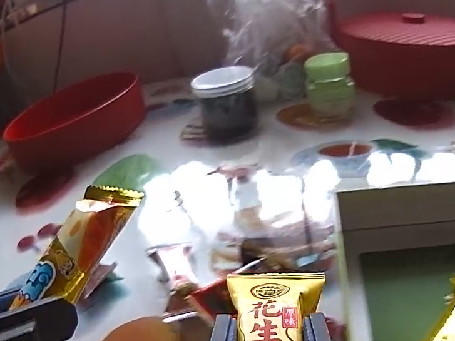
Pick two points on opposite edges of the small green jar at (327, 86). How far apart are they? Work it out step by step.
True size ≈ 5.3 cm
Edge pixels: (306, 89), (354, 84)
Apparent size = √((354 − 306)² + (89 − 84)²) = 48 px
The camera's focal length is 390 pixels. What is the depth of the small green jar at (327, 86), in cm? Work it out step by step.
Depth = focal length × true size / apparent size = 390 × 5.3 / 48 = 43.1 cm
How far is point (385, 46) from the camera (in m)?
0.405
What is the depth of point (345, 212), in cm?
25.7
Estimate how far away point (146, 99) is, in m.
0.574
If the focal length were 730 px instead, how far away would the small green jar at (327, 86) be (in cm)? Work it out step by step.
Depth = focal length × true size / apparent size = 730 × 5.3 / 48 = 80.6 cm
